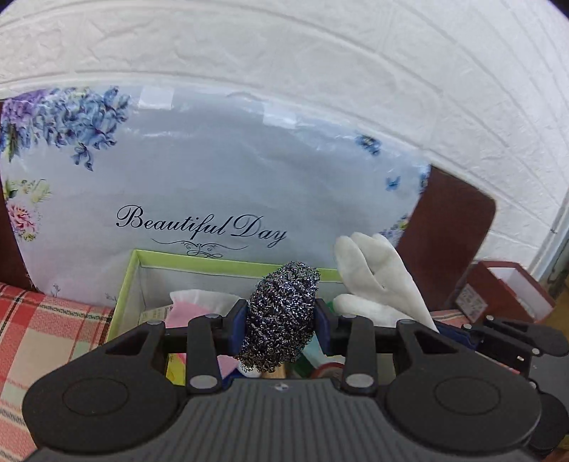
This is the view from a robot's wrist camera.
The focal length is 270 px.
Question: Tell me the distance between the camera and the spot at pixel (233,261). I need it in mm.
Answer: 274 millimetres

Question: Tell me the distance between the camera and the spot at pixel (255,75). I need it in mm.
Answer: 201 millimetres

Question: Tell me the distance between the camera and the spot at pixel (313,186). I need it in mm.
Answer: 249 millimetres

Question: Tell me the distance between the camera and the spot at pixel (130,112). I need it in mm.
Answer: 174 millimetres

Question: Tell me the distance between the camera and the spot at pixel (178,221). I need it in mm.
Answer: 240 millimetres

